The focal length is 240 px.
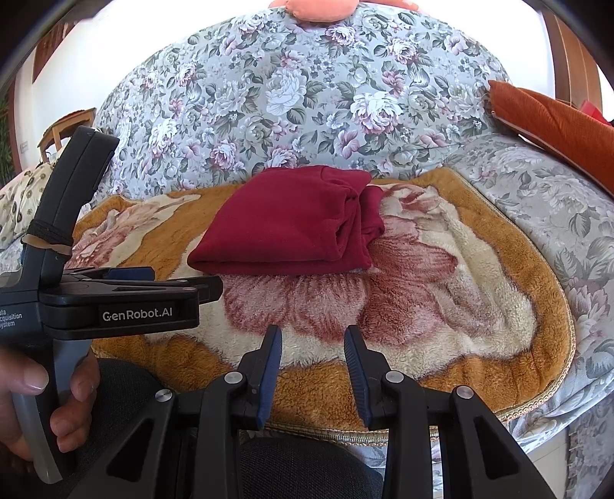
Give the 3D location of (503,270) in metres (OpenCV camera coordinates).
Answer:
(0.196, -0.002, 0.180)

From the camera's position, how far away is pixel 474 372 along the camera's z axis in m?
0.138

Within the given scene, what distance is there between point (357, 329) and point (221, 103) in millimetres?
652

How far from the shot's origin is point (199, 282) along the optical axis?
0.146 meters

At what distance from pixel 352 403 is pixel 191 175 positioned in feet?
2.079

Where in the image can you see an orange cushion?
(556, 123)

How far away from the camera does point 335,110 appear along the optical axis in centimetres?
45.1

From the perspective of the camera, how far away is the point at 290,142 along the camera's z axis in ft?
1.588

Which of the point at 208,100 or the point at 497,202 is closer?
the point at 497,202

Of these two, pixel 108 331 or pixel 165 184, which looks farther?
pixel 165 184

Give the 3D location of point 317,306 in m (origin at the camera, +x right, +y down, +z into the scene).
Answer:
(0.007, 0.029, 0.204)

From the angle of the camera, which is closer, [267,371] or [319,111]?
[267,371]

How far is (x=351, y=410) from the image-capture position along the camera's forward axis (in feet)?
0.453

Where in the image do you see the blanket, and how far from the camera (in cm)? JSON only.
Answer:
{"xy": [499, 307], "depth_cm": 17.0}

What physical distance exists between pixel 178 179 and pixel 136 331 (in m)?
0.618

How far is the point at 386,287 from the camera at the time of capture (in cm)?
20.6

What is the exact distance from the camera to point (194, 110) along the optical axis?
49.2 cm

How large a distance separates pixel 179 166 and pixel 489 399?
0.751 metres

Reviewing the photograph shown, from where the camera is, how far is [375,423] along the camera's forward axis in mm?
64
